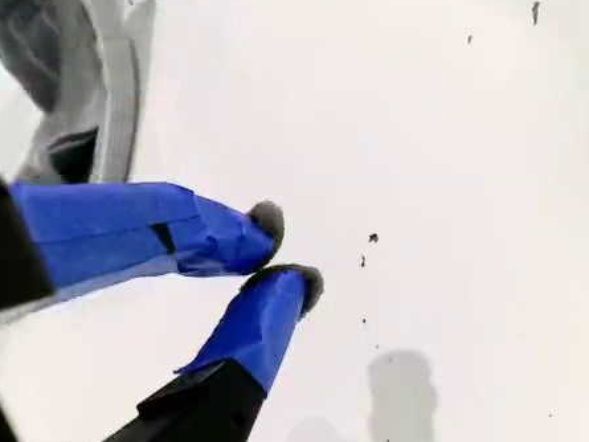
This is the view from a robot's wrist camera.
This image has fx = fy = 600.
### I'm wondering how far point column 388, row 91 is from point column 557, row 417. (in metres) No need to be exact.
That's roughly 0.12 m.

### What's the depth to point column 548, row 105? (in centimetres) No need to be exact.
Maybe 16 cm.

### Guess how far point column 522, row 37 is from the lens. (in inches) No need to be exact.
7 in.

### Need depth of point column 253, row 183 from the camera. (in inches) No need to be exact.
It's 10 in away.

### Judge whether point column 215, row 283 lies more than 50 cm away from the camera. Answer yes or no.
no

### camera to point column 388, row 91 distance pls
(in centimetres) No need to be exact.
Somewhere near 21 cm.

